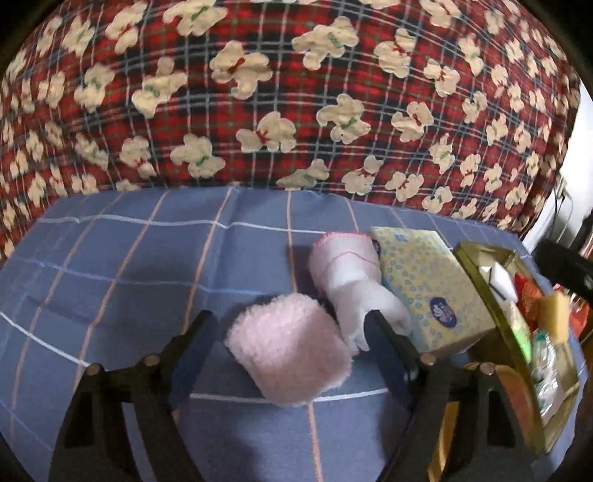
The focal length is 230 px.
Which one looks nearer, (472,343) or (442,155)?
(472,343)

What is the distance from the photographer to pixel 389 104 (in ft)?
0.77

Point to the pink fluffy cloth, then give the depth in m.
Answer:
(291, 358), 0.124 m

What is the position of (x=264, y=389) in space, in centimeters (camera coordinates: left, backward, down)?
(1.5, -11.5, 7.9)

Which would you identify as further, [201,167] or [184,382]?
[201,167]

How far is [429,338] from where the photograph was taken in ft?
0.39

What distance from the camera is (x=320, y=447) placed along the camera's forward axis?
104 millimetres

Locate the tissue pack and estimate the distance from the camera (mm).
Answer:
[430,293], 144 mm

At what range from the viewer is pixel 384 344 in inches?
3.40

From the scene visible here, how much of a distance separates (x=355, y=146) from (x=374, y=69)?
4.62 inches

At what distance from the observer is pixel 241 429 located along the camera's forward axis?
10.7 centimetres

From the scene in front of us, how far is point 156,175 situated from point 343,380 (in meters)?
0.34

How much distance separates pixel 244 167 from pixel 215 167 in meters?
0.04

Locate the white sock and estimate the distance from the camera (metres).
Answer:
(352, 282), 0.148 metres

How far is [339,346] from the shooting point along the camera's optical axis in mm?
132

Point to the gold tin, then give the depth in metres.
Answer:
(482,282), 0.171 metres

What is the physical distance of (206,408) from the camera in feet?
0.37

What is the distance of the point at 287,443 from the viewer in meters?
0.10

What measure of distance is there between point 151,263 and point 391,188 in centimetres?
36.8

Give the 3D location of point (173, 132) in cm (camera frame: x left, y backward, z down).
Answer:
(15.0, -23.4, -15.6)

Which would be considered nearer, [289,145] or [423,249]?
[423,249]
